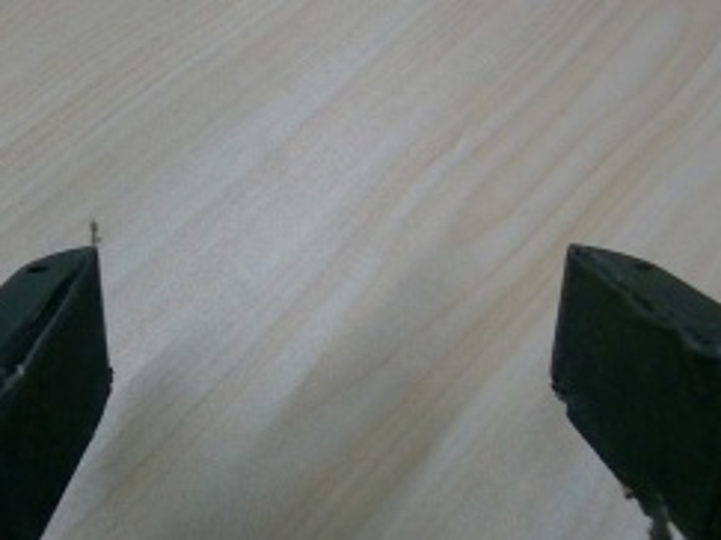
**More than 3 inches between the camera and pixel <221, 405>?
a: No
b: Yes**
b

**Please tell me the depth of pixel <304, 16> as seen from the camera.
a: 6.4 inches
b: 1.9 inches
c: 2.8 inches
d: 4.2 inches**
a

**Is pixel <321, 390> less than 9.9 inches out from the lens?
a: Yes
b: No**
a

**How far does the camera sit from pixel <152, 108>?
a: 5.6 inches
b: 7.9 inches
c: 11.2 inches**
a

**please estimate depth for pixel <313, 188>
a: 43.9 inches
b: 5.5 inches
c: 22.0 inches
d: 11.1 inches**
b

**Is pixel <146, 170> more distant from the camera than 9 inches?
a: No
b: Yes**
a

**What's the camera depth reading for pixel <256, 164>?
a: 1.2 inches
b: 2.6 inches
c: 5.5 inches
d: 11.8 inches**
c

